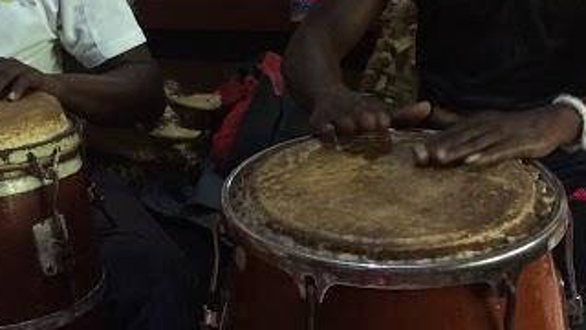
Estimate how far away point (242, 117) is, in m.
2.740
